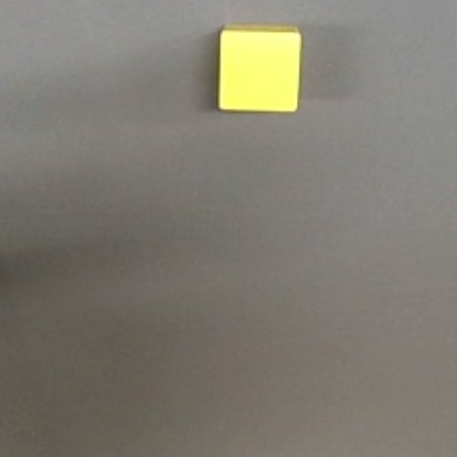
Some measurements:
The yellow cube at pixel <257, 55> measures 49 millimetres across.
The yellow cube at pixel <257, 55> is at a depth of 484 millimetres.
